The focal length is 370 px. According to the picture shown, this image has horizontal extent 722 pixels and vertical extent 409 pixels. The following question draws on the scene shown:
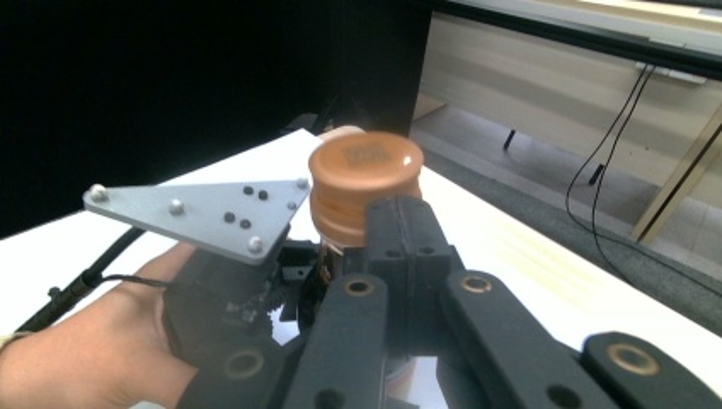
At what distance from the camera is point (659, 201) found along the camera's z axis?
127.2cm

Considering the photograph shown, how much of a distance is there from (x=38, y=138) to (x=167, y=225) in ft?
2.84

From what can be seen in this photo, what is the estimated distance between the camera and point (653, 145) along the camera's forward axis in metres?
1.21

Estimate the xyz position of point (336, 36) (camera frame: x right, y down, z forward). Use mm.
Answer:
(-70, -491, 1082)

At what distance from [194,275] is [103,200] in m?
0.06

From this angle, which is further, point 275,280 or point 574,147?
point 574,147

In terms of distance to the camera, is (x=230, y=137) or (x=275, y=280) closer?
(x=275, y=280)

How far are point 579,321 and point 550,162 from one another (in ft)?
5.23

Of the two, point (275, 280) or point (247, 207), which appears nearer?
point (247, 207)

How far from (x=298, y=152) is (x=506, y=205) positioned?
1.24m

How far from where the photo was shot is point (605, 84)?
1209 mm

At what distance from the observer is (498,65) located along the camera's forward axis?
143.5cm

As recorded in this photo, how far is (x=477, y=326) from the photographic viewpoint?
0.194ft

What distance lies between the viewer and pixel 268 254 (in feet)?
0.47

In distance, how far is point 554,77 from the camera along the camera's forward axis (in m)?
1.31

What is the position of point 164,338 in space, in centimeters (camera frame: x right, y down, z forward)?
(-9.3, 6.4, 17.5)

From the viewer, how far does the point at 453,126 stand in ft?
6.67
